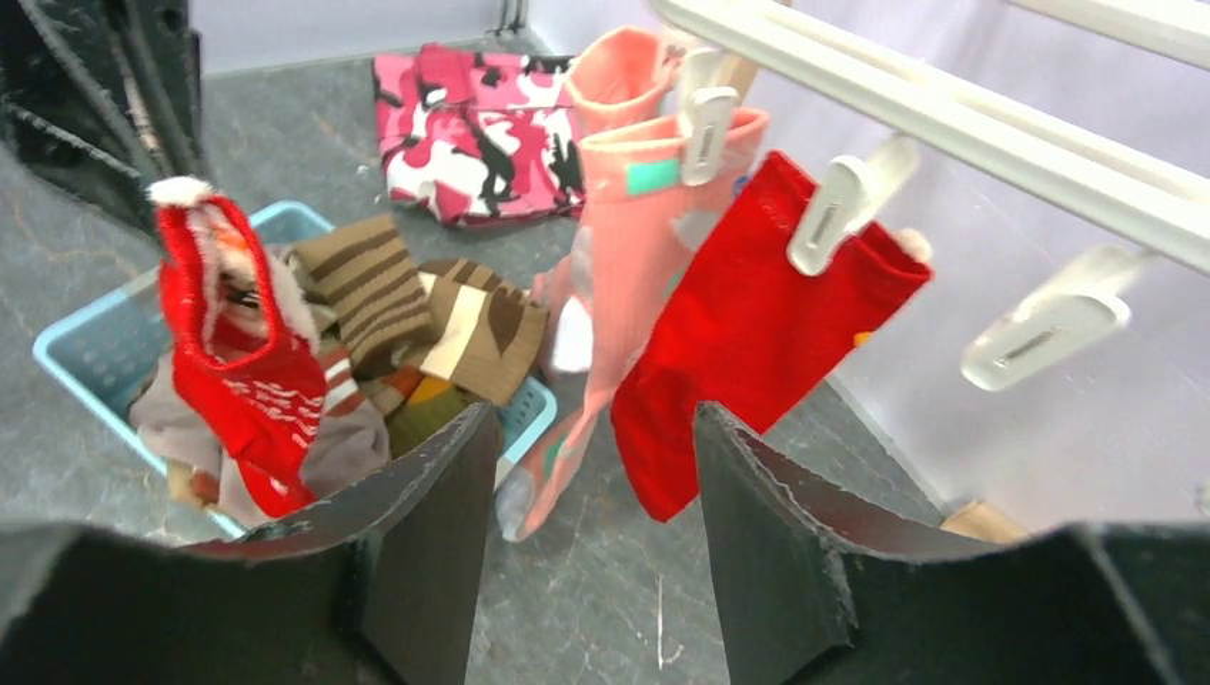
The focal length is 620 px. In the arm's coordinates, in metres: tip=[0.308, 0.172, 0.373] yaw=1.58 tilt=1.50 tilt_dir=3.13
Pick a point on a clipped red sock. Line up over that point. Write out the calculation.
Clipped red sock: pixel (758, 327)
Going straight down, the gripper lands at: (461, 652)
Gap right in the image ≈ 0.083 m
Gap up in the image ≈ 0.079 m
Image right, in the arm's axes = (cos(yaw), sin(yaw)) = (cos(1.58), sin(1.58)) = (-0.009, 1.000)
Image up, in the arm's axes = (-sin(yaw), cos(yaw)) = (-1.000, -0.009)
Move = gap right × image right + gap up × image up = 0.083 × (-0.009, 1.000) + 0.079 × (-1.000, -0.009) = (-0.080, 0.082) m
Target = tip + move = (0.308, 0.172) + (-0.080, 0.082) = (0.228, 0.254) m
Length of the move = √((-0.080)² + 0.082²) = 0.115 m
Lined up before the move (within 0.02 m)? 0.115 ≥ 0.02, so no
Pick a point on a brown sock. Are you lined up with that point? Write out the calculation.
Brown sock: pixel (490, 321)
Going straight down, the gripper lands at: (461, 652)
Gap right in the image ≈ -0.016 m (as if seen from straight overhead; perspective puts the point's pixel right of the landing spot)
Gap up in the image ≈ 0.192 m
Image right, in the arm's axes = (cos(yaw), sin(yaw)) = (cos(1.58), sin(1.58)) = (-0.009, 1.000)
Image up, in the arm's axes = (-sin(yaw), cos(yaw)) = (-1.000, -0.009)
Move = gap right × image right + gap up × image up = -0.016 × (-0.009, 1.000) + 0.192 × (-1.000, -0.009) = (-0.192, -0.018) m
Target = tip + move = (0.308, 0.172) + (-0.192, -0.018) = (0.116, 0.154) m
Length of the move = √((-0.192)² + (-0.018)²) = 0.193 m
Lined up (within 0.02 m)? 0.193 ≥ 0.02, so no
